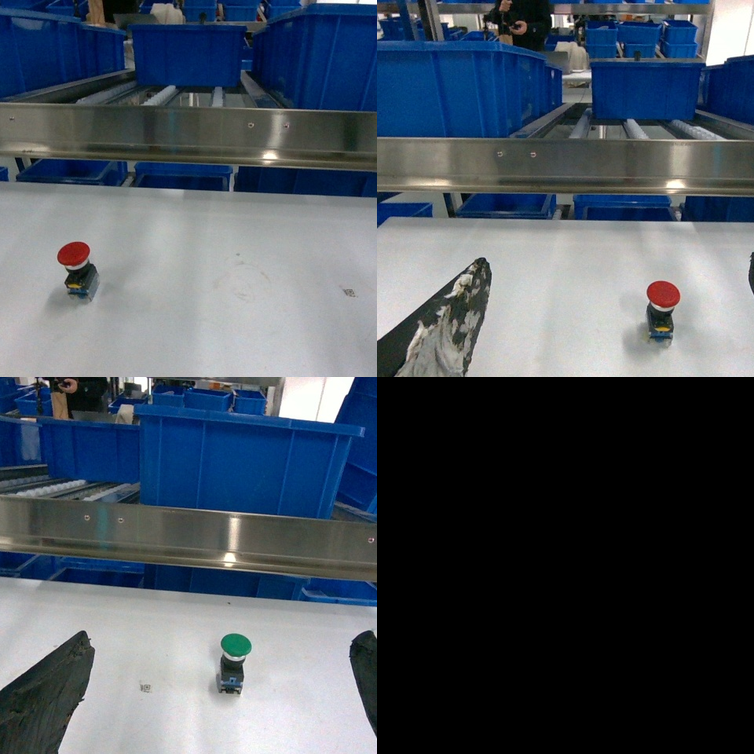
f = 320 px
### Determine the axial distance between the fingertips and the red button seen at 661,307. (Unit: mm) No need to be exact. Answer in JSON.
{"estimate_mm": 166}

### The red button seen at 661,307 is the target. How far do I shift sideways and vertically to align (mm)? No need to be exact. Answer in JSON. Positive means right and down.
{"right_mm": 67, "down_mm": 220}

